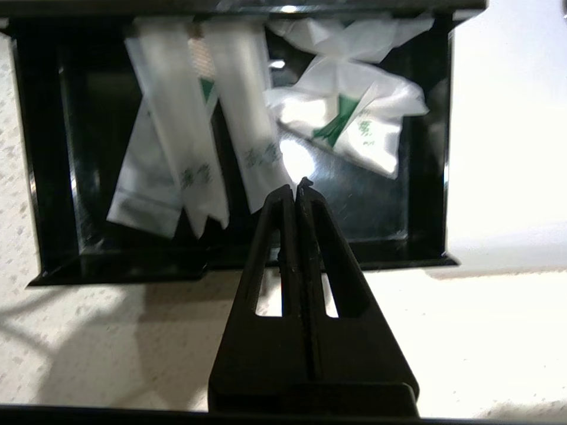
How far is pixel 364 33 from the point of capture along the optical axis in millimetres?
202

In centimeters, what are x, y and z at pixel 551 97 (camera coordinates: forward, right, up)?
(39.3, 26.7, 11.5)

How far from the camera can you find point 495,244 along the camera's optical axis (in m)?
0.351

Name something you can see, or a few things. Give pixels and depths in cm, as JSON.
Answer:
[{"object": "black walls", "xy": [419, 177], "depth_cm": 22.7}]

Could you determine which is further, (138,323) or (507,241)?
(507,241)

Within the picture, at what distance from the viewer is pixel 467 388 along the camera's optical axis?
26.8 cm

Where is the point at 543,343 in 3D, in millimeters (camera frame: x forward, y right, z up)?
(270, 179, -91)

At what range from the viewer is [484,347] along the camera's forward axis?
0.873ft

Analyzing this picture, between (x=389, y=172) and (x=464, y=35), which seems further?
(x=464, y=35)

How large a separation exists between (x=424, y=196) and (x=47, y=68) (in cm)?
22.0

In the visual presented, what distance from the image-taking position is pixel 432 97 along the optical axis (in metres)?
0.215

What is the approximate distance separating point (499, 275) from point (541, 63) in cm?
25.4

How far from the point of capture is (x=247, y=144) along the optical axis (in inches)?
8.12

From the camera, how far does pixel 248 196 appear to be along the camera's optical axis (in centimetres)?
21.7

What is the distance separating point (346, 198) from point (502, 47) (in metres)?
0.277

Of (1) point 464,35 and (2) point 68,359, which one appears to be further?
(1) point 464,35

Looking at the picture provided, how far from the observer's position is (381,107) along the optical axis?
218 millimetres

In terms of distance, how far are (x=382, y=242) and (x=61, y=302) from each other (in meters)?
0.205
